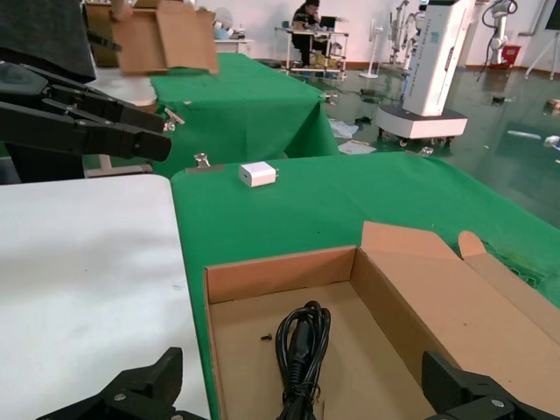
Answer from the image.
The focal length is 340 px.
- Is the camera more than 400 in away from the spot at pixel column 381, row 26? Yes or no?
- No
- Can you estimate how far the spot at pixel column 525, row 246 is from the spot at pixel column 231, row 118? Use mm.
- Around 896 mm
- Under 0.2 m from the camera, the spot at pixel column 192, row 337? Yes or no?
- No
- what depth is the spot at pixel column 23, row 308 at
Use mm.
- Around 357 mm
